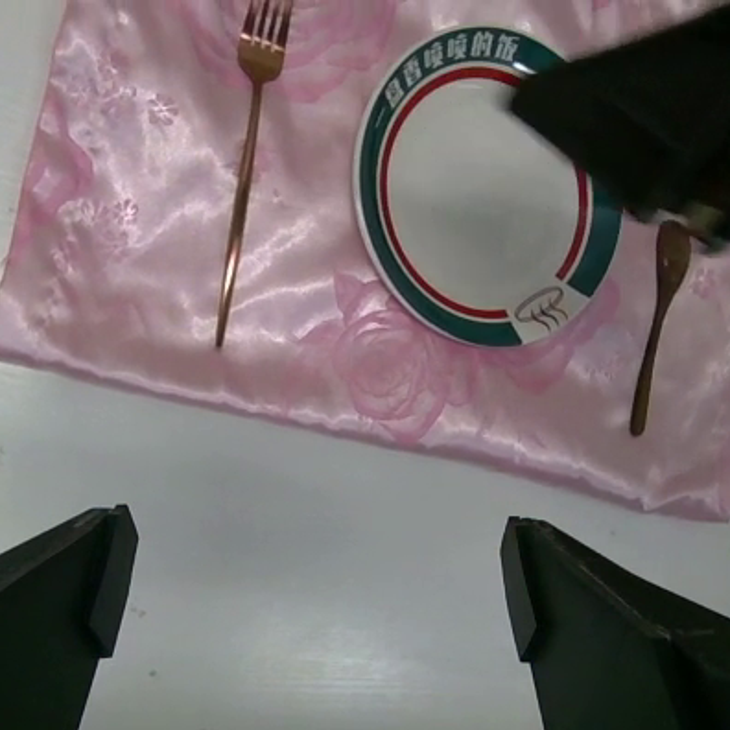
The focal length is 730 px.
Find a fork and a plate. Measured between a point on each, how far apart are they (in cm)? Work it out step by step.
Fork: pixel (242, 185), depth ≈ 41.8 cm
Plate: pixel (482, 194), depth ≈ 47.6 cm
Offset in the image plane ≈ 15.0 cm
Depth offset = 47.6 - 41.8 = 5.8 cm
Total distance = √(offset in the image plane² + depth offset²) = √(15.0² + 5.8²) = 16.1 cm
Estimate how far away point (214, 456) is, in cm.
43.8
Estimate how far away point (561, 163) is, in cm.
49.3
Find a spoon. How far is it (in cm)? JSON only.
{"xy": [657, 323], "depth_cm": 53.8}
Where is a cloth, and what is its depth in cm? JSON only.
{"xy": [122, 240], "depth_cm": 40.1}
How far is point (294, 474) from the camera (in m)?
0.458
